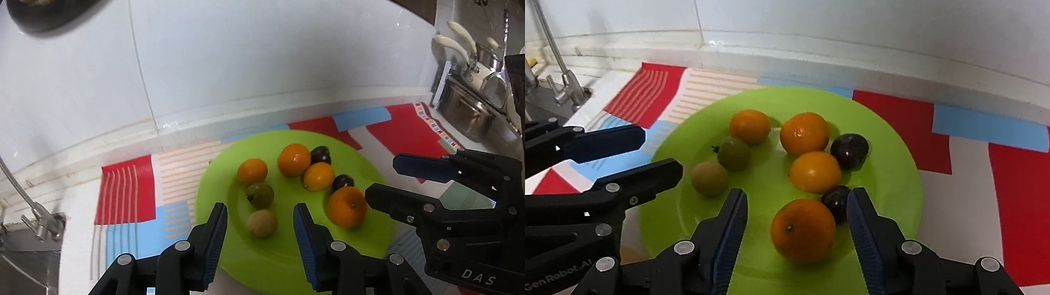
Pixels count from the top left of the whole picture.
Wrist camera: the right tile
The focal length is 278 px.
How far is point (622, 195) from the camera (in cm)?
10.4
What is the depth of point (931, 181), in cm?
21.4
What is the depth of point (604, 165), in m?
0.234
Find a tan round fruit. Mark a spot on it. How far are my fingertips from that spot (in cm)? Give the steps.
Where the fingertips would meet: at (799, 196), depth ≈ 12.9 cm
Tan round fruit: at (709, 179), depth ≈ 20.1 cm
Ahead = object depth − fingertip depth = 20.1 − 12.9 = 7.2 cm
Right of the fingertips ≈ -6.8 cm
Down from the fingertips ≈ 0.8 cm
Distance = √(ahead² + right² + down²) = √(7.2² + (-6.8)² + 0.8²) = 9.9 cm
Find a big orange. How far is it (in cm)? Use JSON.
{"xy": [803, 232], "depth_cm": 14.9}
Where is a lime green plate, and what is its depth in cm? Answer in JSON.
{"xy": [793, 288], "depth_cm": 14.8}
